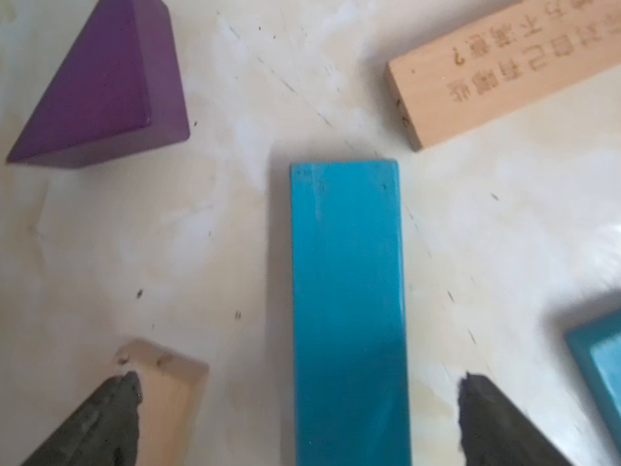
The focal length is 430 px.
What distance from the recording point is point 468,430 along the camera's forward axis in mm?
99

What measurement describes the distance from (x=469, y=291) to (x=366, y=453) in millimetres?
47

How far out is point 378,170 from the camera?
109 mm

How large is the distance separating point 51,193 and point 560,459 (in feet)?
0.46

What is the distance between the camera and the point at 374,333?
0.11 metres

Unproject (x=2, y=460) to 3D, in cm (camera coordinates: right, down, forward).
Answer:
(-9.4, 6.3, 13.8)

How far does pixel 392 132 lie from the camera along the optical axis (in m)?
0.12

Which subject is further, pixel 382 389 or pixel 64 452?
pixel 382 389

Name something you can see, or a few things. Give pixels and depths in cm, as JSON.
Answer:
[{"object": "teal brick", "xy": [348, 352], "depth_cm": 11.3}, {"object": "bare wood brick", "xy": [170, 443], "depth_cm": 11.8}, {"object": "engraved wood brick", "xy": [544, 44], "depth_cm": 10.6}, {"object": "purple wedge", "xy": [107, 82], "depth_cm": 9.9}]

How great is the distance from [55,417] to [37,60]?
10.4cm

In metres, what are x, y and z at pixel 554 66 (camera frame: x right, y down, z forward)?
(0.061, -0.040, 0.107)

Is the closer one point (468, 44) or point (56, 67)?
point (468, 44)

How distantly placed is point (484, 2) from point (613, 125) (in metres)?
0.05

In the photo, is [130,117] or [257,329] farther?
[257,329]

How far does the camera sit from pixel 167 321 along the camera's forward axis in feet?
0.43

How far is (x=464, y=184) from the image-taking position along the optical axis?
0.405 ft

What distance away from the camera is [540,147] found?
0.398 feet

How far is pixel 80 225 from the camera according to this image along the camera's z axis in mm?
132
